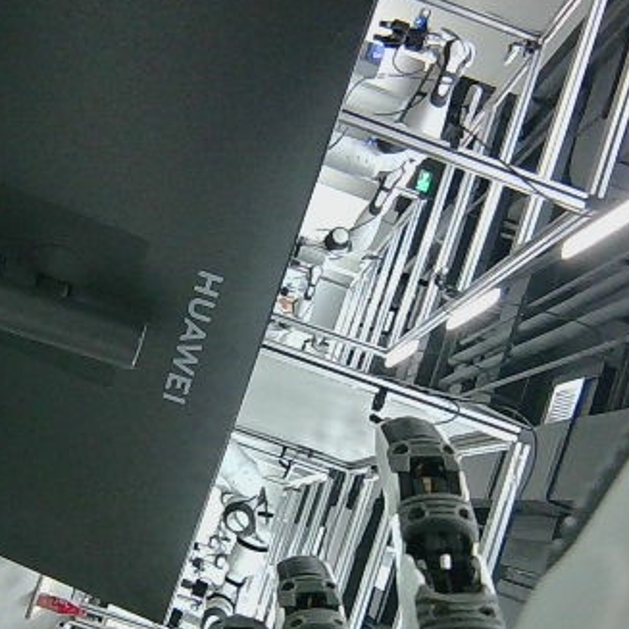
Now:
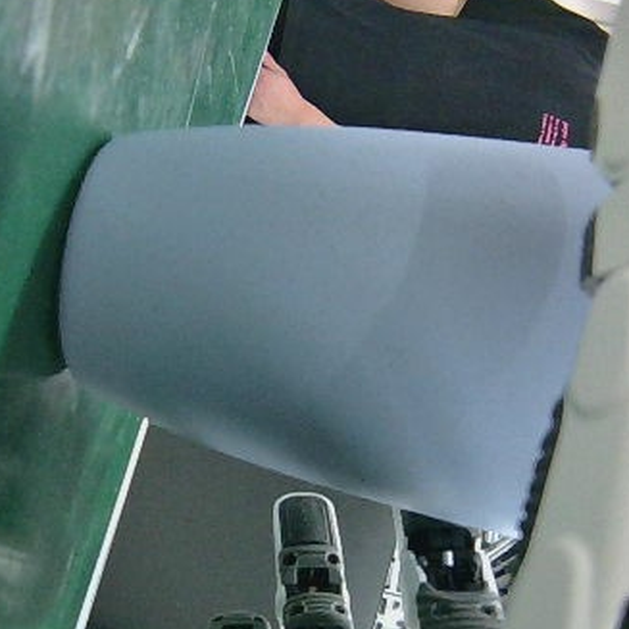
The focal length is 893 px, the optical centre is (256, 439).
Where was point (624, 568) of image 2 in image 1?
moved
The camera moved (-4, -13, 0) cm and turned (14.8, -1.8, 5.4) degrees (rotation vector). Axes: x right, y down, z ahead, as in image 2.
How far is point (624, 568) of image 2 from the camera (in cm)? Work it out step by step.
Same point in image 1: it moved, so can't triangulate
Depth ≈ 7.0 cm
